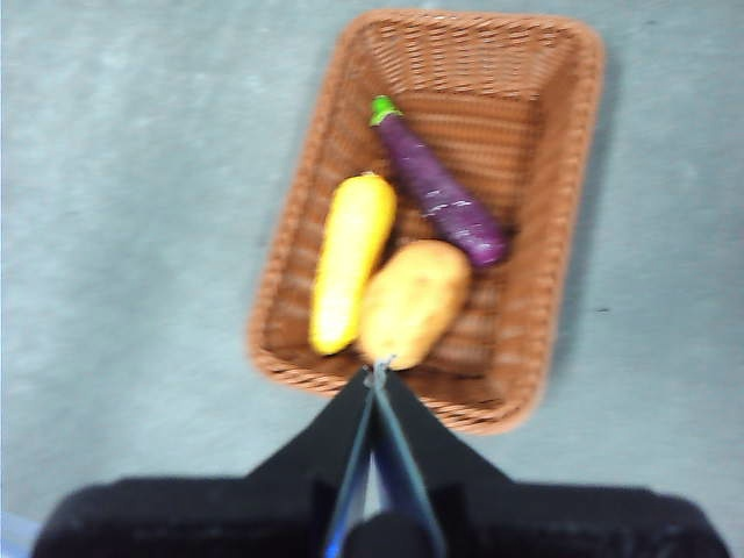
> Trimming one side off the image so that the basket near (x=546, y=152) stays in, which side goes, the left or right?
Left.
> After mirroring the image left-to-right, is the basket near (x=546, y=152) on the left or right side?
Left.
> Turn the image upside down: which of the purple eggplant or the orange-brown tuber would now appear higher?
The orange-brown tuber.
